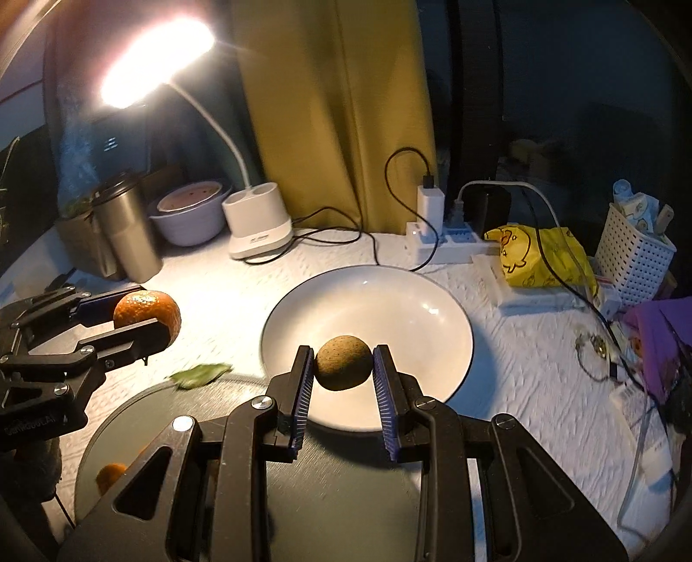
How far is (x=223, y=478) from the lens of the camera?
44 mm

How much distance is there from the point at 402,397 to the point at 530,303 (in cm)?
24.4

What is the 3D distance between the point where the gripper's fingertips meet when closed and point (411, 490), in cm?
10.9

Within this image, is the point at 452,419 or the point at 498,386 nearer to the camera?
the point at 452,419

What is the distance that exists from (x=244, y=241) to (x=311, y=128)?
191 millimetres

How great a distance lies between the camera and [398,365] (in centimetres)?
21.2

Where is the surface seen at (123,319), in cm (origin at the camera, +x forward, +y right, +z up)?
(10.5, -11.6, -2.0)

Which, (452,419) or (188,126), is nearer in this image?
(452,419)

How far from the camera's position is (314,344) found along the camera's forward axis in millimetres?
239

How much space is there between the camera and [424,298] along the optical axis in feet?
0.82

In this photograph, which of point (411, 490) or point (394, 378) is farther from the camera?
point (411, 490)

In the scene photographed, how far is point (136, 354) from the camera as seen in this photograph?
9.7 cm

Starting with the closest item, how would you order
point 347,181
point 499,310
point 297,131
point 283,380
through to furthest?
point 283,380, point 499,310, point 297,131, point 347,181

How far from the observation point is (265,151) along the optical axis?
35.7 centimetres

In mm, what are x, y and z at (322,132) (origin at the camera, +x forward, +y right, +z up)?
(302, -25, 192)

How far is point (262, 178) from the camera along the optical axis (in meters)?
0.40

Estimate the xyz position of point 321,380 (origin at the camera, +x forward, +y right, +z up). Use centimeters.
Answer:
(11.0, -0.9, -4.2)

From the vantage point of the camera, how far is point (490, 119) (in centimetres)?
28.6

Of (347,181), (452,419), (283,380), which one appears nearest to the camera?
(452,419)

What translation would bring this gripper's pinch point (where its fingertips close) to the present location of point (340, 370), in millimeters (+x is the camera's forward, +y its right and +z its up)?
(-22, -2, 0)

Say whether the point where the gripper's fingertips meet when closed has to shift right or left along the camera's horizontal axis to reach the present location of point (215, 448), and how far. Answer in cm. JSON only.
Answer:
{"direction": "left", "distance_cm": 3.7}

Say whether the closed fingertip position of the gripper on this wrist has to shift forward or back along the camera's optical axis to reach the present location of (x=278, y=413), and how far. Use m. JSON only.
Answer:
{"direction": "back", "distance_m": 0.057}

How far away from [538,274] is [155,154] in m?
0.65

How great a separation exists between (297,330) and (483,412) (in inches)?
7.05

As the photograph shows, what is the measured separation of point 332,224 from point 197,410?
0.34m

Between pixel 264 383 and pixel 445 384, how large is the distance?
0.482 feet

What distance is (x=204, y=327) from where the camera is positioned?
26.5 centimetres
